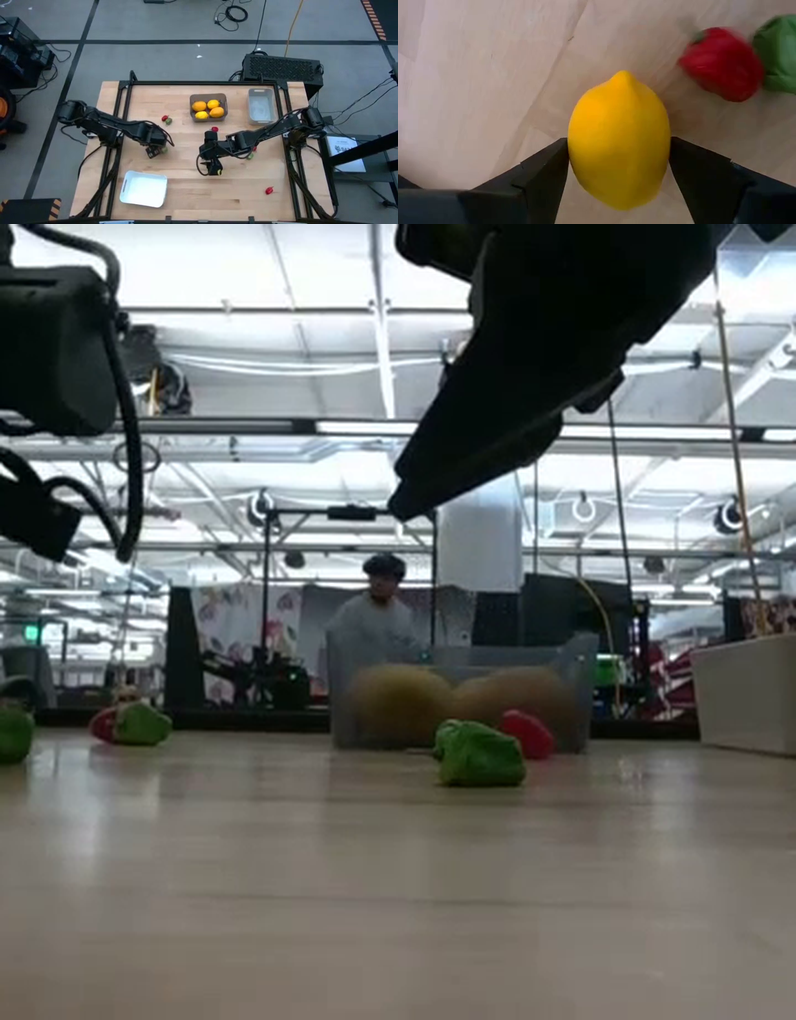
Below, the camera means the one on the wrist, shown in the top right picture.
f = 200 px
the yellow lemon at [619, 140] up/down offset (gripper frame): up 0.016 metres
